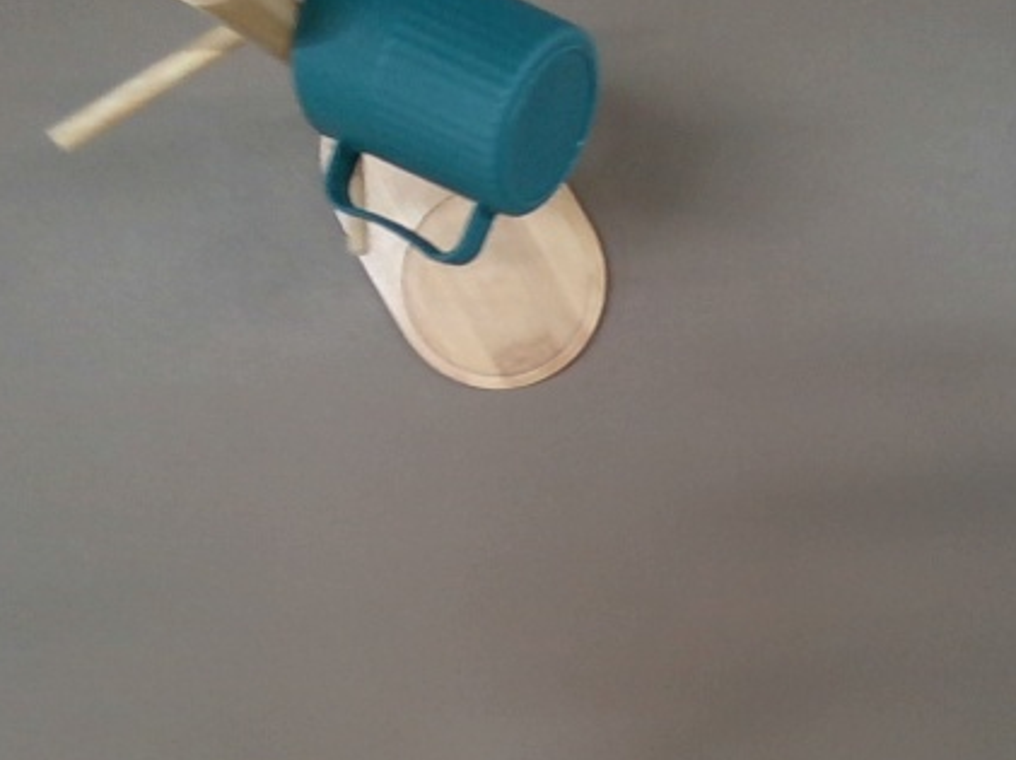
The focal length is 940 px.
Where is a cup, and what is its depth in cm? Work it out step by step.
Pixel: (428, 68)
Endpoints: (293, 43), (569, 172)
Apparent size = √((569 − 293)² + (172 − 43)²) = 305 px
True size ≈ 11.8 cm
Distance from the camera = focal length × true size / apparent size = 940 × 11.8 / 305 = 36.4 cm
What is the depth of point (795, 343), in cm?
61.0
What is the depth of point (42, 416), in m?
0.622
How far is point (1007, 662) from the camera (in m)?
0.655
